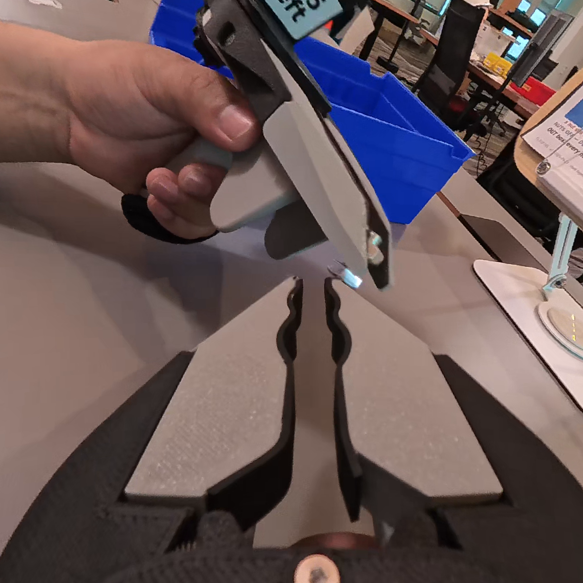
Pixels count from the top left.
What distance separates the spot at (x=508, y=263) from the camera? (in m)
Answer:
0.49 m from the camera.
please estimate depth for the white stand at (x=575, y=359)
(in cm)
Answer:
The camera is 38 cm from the white stand at (x=575, y=359).
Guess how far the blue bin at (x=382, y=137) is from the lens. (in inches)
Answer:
14 in from the camera.
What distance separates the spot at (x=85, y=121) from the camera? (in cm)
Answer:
21 cm or so.
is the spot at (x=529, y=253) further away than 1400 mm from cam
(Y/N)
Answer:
N
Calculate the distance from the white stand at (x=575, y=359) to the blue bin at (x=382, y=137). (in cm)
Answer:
I get 30 cm.
